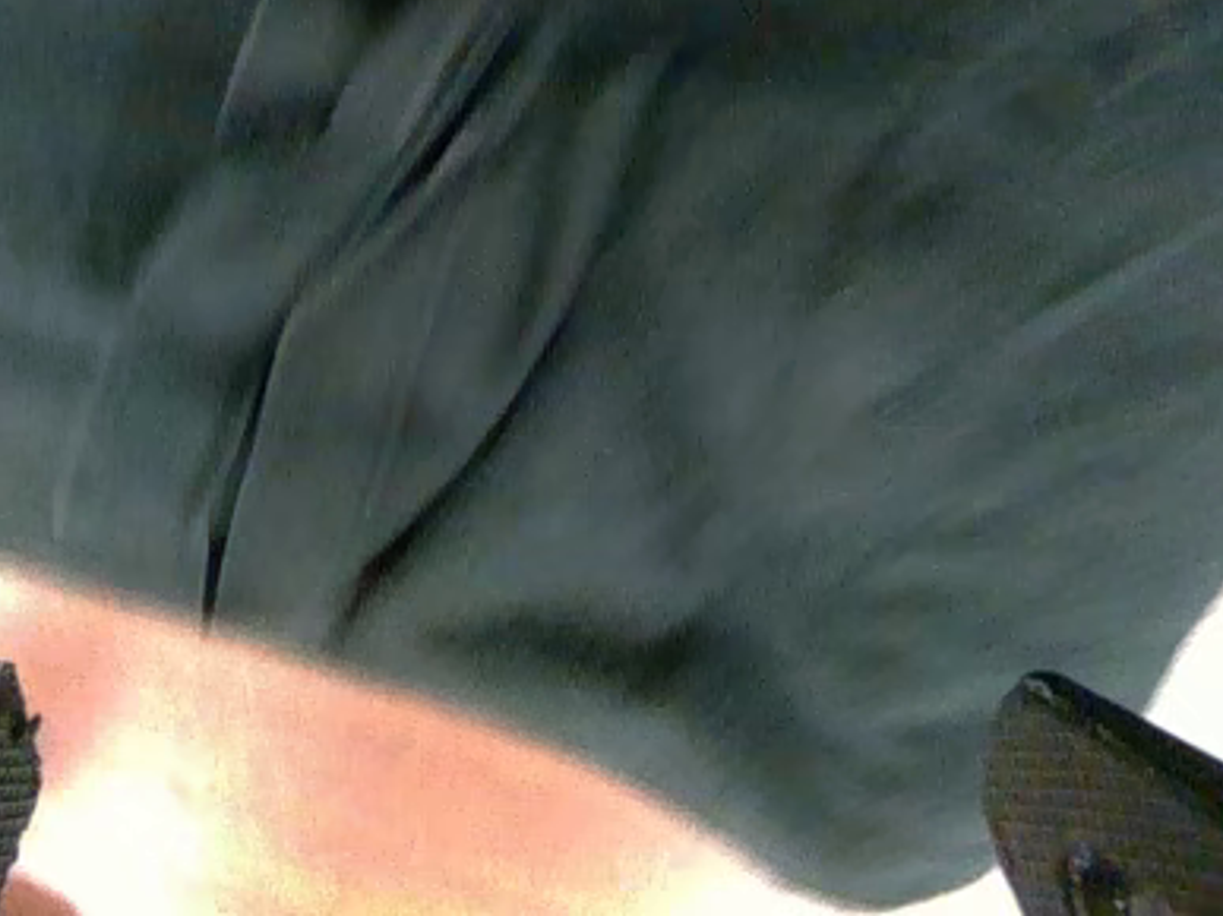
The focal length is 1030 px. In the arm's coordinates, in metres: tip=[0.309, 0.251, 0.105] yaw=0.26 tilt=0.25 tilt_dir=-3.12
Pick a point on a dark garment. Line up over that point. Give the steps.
Dark garment: at (633, 247)
Where the gripper would land: (653, 316)
Error right in the image ≈ -0.005 m
Error up in the image ≈ 0.014 m
Image right, in the arm's axes = (cos(yaw), sin(yaw)) = (cos(0.26), sin(0.26)) = (0.966, 0.257)
Image up, in the arm's axes = (-sin(yaw), cos(yaw)) = (-0.257, 0.966)
Move = error right × image right + error up × image up = -0.005 × (0.966, 0.257) + 0.014 × (-0.257, 0.966) = (-0.008, 0.012) m
Goal = tip + move = (0.309, 0.251) + (-0.008, 0.012) = (0.301, 0.263) m
Distance to move = √((-0.008)² + 0.012²) = 0.014 m
Already lined up (within 0.02 m)? 0.014 < 0.02, so yes
